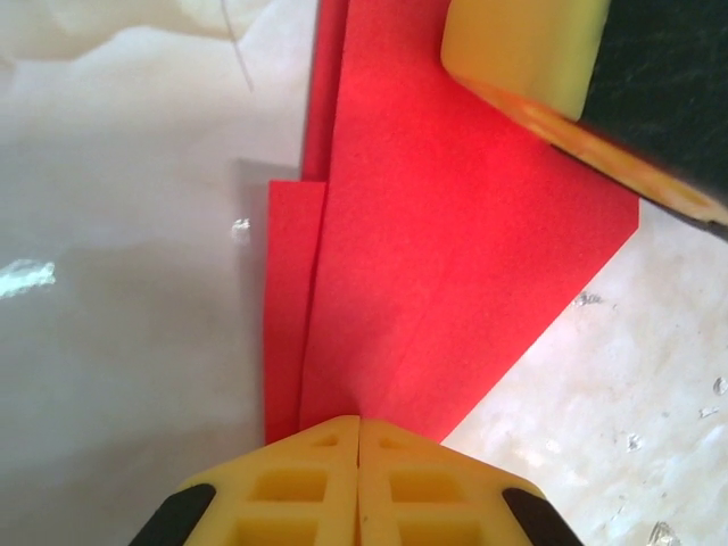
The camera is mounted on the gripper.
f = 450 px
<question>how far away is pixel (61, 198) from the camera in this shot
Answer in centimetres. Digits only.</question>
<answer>7.0</answer>
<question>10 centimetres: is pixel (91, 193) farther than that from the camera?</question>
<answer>no</answer>
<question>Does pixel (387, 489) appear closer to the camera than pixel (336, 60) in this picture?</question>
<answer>yes</answer>
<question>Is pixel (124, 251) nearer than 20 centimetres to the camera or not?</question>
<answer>yes</answer>
